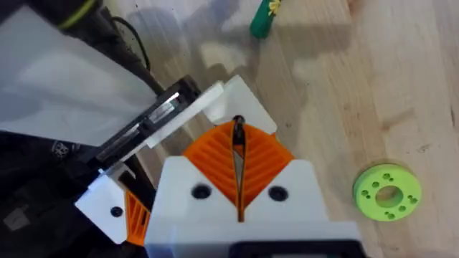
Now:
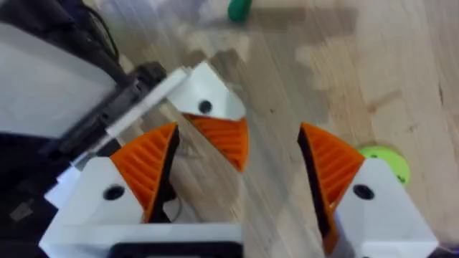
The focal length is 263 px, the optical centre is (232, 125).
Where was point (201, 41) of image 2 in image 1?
[223, 56]
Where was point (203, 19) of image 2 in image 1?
[225, 35]
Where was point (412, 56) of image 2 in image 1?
[425, 78]
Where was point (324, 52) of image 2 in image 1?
[340, 71]
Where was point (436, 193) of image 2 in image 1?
[447, 213]
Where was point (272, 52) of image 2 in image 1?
[290, 69]
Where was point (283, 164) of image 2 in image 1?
hidden
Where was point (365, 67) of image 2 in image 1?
[380, 87]
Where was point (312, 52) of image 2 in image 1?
[329, 70]
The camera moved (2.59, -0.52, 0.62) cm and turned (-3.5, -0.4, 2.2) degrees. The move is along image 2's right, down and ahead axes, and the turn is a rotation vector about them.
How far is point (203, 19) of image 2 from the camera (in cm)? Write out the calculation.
In image 1: (225, 35)
Lens distortion: small
Corrected for the turn = (225, 35) rotated by (3.5, 0.4, -2.2) degrees = (223, 17)
Disparity in x = 223 − 203 = 20 px
Pixels from centre = 223 − 232 = -9 px
Depth = (focal length × move right − pixels from centre × move ahead) / disparity = (263 × 2.59 − (-9) × 0.62) / 20 = (681.17 − (-5.58)) / 20 = 686.75 / 20 = 34.3 cm
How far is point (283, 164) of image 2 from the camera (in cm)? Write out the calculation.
In image 1: hidden, so can't triangulate
Depth ≈ 40.5 cm
